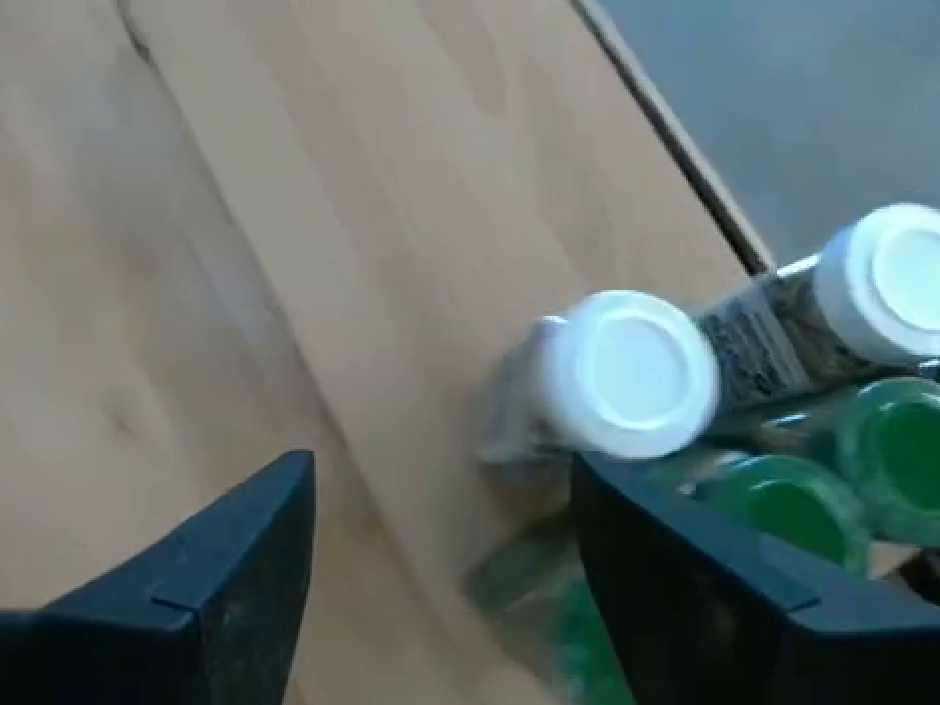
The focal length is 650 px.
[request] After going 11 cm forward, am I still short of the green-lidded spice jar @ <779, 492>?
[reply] No
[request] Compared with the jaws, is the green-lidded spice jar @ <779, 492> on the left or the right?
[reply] Right
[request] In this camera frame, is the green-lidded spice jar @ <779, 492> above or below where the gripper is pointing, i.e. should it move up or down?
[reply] Down
